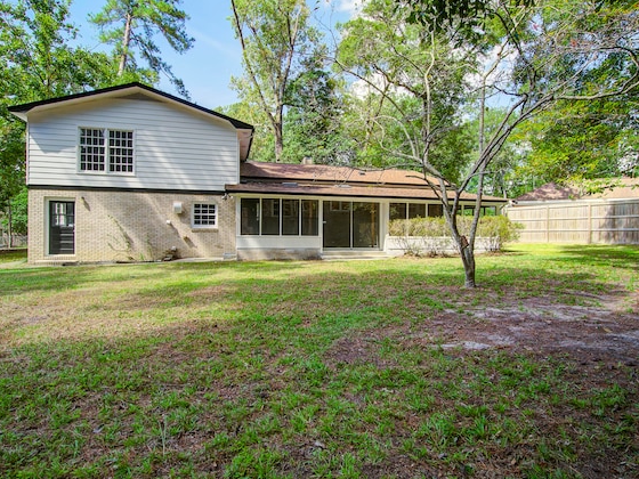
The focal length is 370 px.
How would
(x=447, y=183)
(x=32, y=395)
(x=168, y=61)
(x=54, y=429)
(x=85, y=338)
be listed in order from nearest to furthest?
(x=54, y=429), (x=32, y=395), (x=85, y=338), (x=447, y=183), (x=168, y=61)

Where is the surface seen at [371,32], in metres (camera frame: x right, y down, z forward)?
(1.50, -5.93, 10.56)

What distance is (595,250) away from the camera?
14918 millimetres

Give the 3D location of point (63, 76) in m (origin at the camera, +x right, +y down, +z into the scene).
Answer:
(-13.09, -8.33, 19.40)

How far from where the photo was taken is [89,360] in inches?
147

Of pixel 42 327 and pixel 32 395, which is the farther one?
pixel 42 327

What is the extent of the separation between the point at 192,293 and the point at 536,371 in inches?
226

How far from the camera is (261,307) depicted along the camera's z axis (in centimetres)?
581

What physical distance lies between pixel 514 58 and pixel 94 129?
13.0 metres

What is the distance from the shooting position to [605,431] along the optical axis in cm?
232

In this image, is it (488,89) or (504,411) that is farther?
(488,89)

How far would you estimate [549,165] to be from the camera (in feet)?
32.6

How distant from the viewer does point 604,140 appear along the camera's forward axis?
8981 millimetres

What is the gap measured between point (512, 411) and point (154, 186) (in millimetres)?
13442

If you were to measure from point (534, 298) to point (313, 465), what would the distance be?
5529 millimetres

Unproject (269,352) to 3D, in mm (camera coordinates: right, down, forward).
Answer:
(-502, 1161, 3815)

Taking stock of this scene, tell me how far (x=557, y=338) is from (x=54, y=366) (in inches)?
205

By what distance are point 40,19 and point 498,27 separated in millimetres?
21247

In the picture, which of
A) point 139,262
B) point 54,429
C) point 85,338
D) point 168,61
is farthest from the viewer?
point 168,61

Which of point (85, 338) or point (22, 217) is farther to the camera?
point (22, 217)

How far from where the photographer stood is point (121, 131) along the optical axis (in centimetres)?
1324

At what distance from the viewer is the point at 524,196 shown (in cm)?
3291

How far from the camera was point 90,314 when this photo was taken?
5571mm
